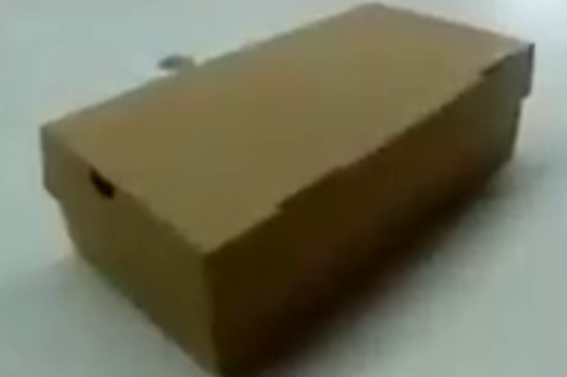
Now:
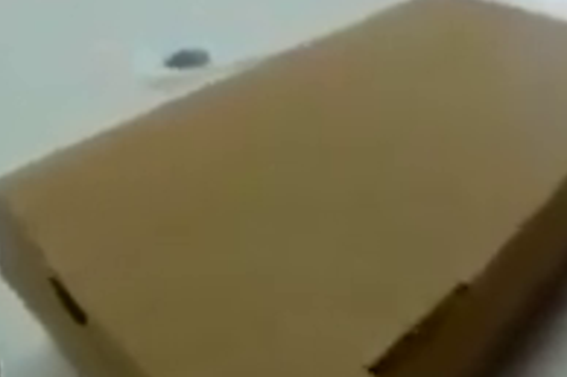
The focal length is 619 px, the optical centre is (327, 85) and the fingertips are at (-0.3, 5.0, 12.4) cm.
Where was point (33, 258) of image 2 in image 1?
[75, 166]
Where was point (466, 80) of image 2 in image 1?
[370, 63]
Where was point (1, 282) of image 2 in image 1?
[44, 194]
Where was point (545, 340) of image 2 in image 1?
[431, 248]
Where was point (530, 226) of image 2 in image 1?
[394, 143]
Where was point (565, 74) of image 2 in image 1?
[444, 59]
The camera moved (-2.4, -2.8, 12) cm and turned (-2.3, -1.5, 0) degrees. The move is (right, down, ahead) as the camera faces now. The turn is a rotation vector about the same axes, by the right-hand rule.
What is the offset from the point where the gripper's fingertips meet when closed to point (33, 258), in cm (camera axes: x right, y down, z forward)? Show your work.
Same point in image 1: (75, 166)
Lens distortion: too large to triangulate
Estimated depth ≈ 17.9 cm
Right of the camera ≈ -9.5 cm
Down from the camera ≈ 5.6 cm
From the fingertips = (right, down, depth) − fingertips = (-9.5, 5.6, 17.9) − (-0.3, 5.0, 12.4) = (-9.2, 0.6, 5.5) cm
Between the fingers? no
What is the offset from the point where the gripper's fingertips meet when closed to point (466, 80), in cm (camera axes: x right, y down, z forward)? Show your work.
Same point in image 1: (370, 63)
Lens distortion: small
With the camera's turn undone = (370, 63) rotated by (2.3, 1.5, 0) degrees = (386, 38)
Disparity in x = 386 − 466 = -80 px
Pixels from centre = 386 − 327 = 59 px
Depth = (focal length × move right − pixels from centre × move ahead) / disparity = (619 × (-2.4) − 59 × 12) / (-80) = (-1485.6 − 708) / (-80) = -2193.6 / (-80) = 27.4 cm
Right of the camera = (x − centre x) × depth / focal length = (466 − 327) × 27.4 / 619 = 6.2 cm
Down from the camera = (y − centre y) × depth / focal length = (80 − 85) × 27.4 / 619 = -0.2 cm
From the fingertips = (right, down, depth) − fingertips = (6.2, -0.2, 27.4) − (-0.3, 5.0, 12.4) = (6.5, -5.2, 15.0) cm
Between the fingers? no
